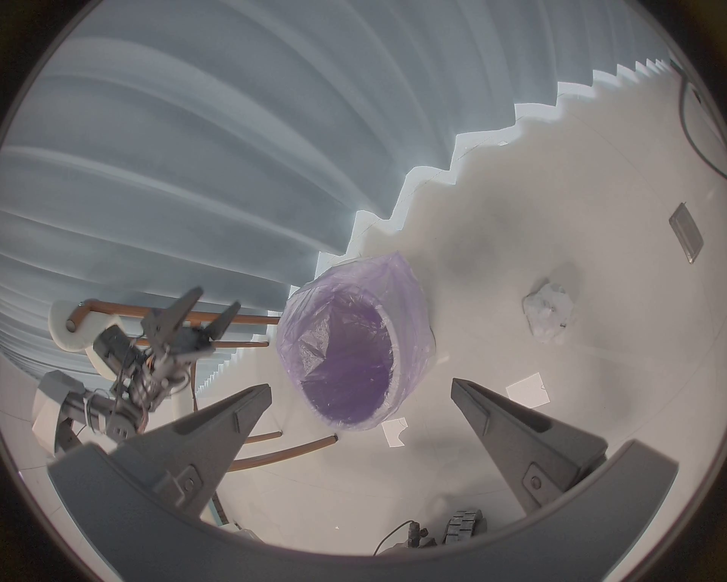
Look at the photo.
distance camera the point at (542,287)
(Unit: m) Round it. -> 0.31 meters
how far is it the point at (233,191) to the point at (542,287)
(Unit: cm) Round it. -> 65 centimeters
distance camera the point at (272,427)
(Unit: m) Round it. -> 0.78 meters
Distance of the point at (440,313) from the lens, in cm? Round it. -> 44 centimeters
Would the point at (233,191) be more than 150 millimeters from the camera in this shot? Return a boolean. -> true
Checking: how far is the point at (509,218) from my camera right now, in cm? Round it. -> 37 centimeters
